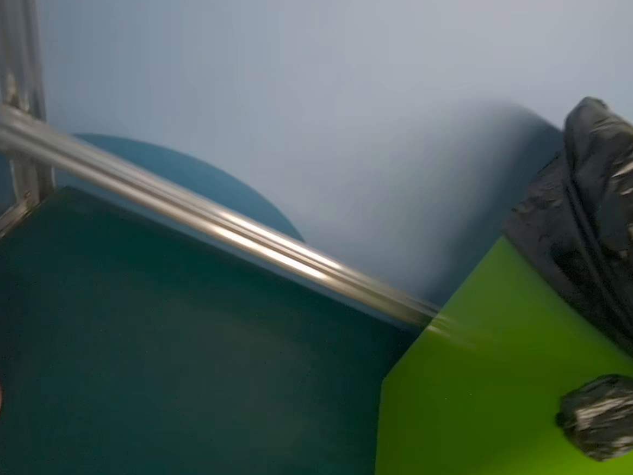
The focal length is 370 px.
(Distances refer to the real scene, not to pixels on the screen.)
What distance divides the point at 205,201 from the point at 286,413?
264mm

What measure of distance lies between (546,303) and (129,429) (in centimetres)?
38.0

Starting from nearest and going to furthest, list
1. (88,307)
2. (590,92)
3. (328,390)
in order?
(590,92)
(88,307)
(328,390)

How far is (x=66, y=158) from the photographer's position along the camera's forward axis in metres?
0.450

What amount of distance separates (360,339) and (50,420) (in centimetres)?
37.5

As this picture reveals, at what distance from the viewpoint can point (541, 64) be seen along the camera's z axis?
371mm

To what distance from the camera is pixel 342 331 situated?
532 mm

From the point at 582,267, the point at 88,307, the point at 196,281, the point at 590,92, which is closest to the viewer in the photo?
the point at 582,267

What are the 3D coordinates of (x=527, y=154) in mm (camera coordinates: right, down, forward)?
(241, -85, 424)

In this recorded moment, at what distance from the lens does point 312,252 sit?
49.0 centimetres

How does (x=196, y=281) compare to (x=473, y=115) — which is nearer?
(x=473, y=115)

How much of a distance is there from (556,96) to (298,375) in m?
0.405

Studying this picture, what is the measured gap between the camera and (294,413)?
41.0 cm

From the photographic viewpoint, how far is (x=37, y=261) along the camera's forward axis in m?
0.427

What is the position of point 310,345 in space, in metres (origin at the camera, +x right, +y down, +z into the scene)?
(-0.008, 0.143, 0.490)

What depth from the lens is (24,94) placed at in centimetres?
44.3

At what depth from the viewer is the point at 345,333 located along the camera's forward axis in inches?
20.94

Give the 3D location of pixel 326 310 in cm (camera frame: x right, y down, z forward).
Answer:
(1.6, 10.9, 54.8)

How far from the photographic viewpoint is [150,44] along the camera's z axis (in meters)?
0.421

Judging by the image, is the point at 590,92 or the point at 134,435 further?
the point at 590,92

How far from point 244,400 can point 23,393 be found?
20.4cm

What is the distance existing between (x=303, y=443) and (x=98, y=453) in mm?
201

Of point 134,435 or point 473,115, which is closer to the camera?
point 134,435
